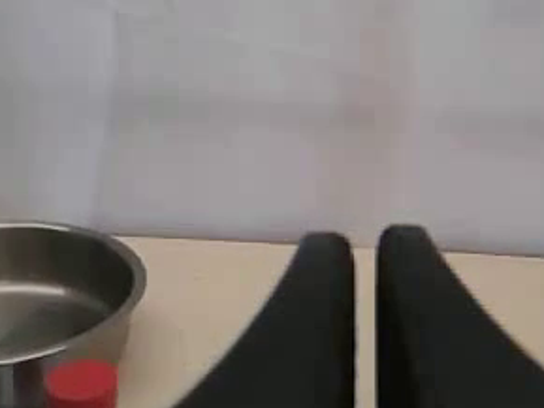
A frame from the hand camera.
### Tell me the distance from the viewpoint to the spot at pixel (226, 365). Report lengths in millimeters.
86 mm

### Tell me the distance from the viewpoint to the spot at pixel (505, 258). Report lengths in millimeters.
738 mm

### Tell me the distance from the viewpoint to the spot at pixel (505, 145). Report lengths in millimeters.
700 mm

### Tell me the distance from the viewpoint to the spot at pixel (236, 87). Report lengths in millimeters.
688 mm

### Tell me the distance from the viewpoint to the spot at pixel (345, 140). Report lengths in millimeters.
703 mm

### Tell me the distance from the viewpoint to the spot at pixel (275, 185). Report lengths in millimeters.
723 mm

